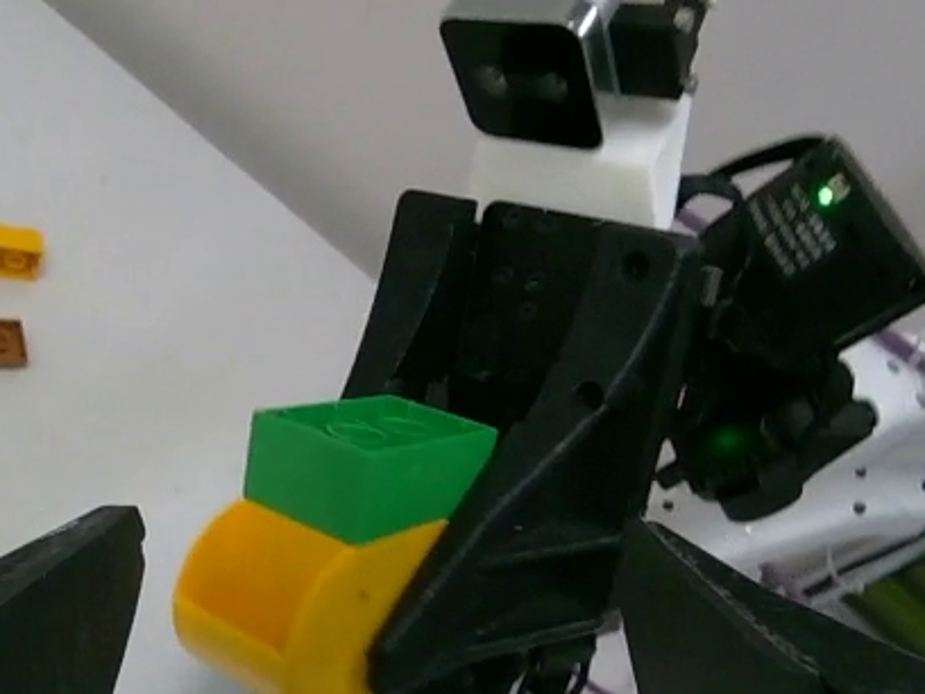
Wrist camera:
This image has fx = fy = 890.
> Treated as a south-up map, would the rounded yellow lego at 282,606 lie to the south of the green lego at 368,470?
no
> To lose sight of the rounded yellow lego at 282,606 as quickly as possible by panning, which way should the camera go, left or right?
right
